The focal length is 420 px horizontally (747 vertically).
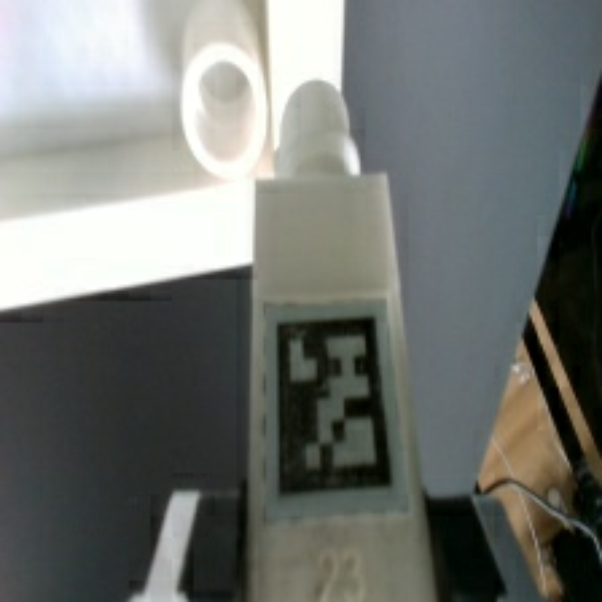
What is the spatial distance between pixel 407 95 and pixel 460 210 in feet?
0.197

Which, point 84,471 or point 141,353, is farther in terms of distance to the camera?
point 84,471

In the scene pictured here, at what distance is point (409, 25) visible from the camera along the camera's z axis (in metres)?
0.196

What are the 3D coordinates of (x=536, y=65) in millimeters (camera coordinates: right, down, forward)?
(116, -65, 214)

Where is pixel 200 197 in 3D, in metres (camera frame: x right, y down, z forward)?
(-0.044, -0.023, 0.178)

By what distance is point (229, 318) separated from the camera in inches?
9.89

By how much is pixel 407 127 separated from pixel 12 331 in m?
0.220

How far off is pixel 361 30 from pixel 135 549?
0.279 meters

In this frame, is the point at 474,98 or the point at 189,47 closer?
the point at 189,47

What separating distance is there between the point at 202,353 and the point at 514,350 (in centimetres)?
22.0

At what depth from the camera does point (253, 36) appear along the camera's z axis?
6.75 inches

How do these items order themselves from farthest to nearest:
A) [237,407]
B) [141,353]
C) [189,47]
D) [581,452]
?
[581,452] > [237,407] > [141,353] > [189,47]

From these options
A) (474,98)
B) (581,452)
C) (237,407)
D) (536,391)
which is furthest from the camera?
(536,391)

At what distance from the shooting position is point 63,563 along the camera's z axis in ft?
1.077

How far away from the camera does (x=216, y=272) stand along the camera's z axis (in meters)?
0.236

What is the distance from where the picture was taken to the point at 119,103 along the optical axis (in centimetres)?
18.4

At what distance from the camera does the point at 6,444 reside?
0.266m

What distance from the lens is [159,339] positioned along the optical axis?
250 millimetres

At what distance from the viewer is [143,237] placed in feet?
0.596

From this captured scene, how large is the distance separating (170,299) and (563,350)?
3.895ft

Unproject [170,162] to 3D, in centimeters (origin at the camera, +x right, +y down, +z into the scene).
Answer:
(-5.8, -3.3, 18.4)

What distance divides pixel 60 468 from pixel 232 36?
217mm

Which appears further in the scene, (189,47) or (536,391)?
(536,391)
